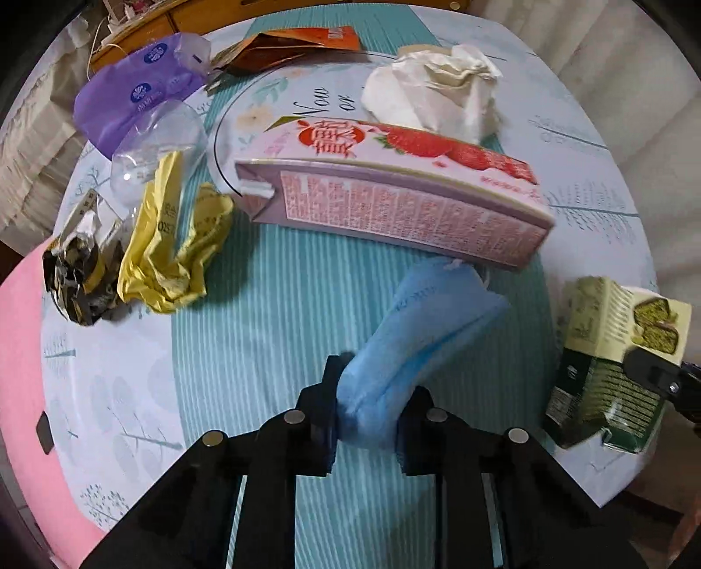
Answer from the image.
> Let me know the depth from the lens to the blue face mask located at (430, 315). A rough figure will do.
I'd estimate 0.10 m.
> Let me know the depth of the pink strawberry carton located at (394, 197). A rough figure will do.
I'd estimate 0.09 m.
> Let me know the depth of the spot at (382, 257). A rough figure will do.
I'd estimate 0.14 m.
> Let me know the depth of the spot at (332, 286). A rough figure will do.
I'd estimate 0.13 m.
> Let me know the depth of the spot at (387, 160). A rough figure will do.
I'd estimate 0.09 m.
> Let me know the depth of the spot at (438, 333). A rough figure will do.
I'd estimate 0.10 m.
